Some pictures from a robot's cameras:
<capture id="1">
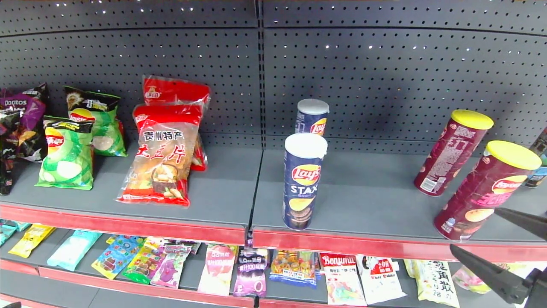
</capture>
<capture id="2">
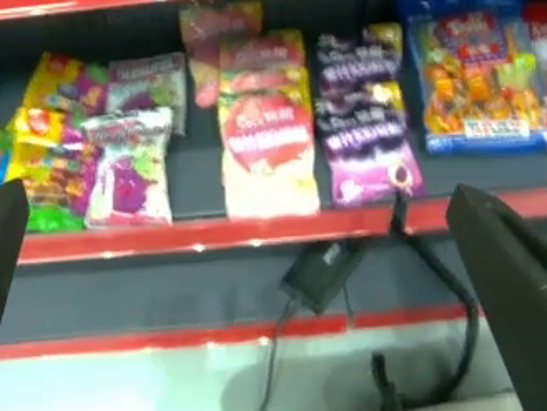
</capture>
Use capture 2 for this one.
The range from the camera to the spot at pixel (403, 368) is 107.0 cm.
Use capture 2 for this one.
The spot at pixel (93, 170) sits 67.4 cm from the camera.
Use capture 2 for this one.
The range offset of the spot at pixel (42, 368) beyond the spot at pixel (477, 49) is 27.4 cm.
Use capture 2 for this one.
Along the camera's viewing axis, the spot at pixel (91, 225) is 64.7 cm out.
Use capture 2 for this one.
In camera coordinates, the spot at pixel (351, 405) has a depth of 104.6 cm.
